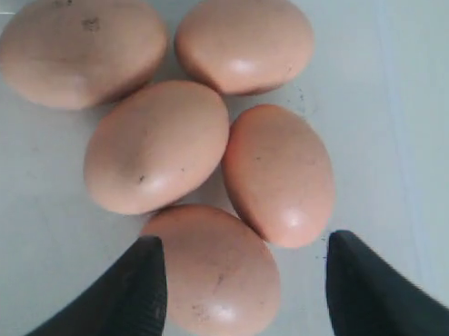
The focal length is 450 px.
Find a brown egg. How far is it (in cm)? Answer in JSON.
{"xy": [244, 42], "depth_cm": 16.3}
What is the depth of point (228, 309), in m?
0.146
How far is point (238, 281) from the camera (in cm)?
14.9
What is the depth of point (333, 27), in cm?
23.2
